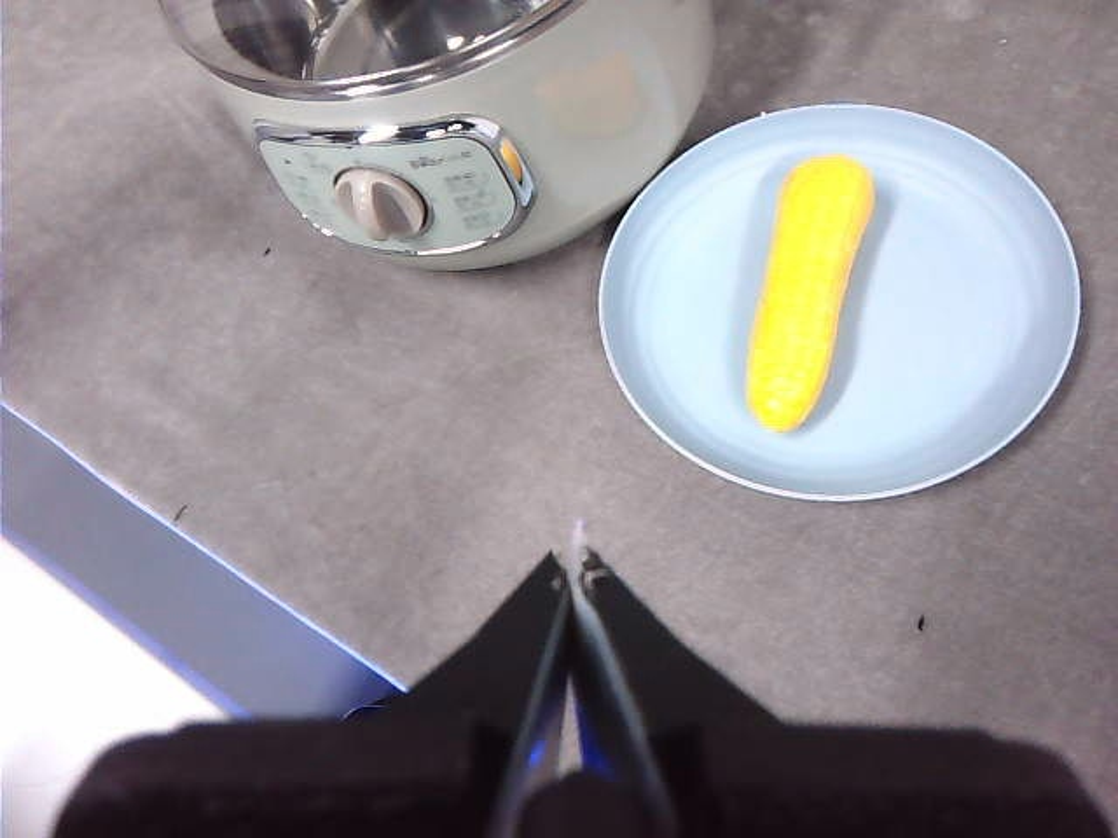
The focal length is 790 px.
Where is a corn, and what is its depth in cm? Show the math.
Position in the image: (825, 208)
Endpoints: (765, 281), (841, 302)
Size in pixels = √((841 - 765)² + (302 - 281)²) = 79 px
Actual size ≈ 3.3 cm
Distance = focal length × actual size / size in pixels = 790 × 3.3 / 79 = 33.0 cm
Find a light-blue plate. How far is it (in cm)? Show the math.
Position in the image: (961, 315)
Endpoints: (600, 302), (1078, 302)
Size in pixels = 1078 - 600 = 478 px
Actual size ≈ 20.0 cm
Distance = focal length × actual size / size in pixels = 790 × 20.0 / 478 = 33.1 cm
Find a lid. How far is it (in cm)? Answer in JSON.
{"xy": [282, 48], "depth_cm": 40.7}
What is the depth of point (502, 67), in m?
0.30
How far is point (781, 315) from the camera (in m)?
0.33
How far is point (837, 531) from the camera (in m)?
0.33
